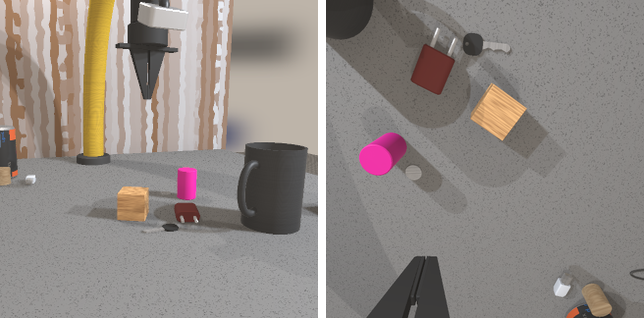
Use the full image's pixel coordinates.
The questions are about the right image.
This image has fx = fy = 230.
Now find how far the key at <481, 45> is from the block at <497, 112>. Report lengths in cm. approx. 7.5 cm
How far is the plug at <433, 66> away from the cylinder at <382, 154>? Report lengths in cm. approx. 10.2 cm
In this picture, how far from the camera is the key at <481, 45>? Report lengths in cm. approx. 23.5 cm
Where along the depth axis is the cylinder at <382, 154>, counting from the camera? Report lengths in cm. approx. 22.1 cm
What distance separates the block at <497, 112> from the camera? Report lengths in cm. approx. 22.3 cm
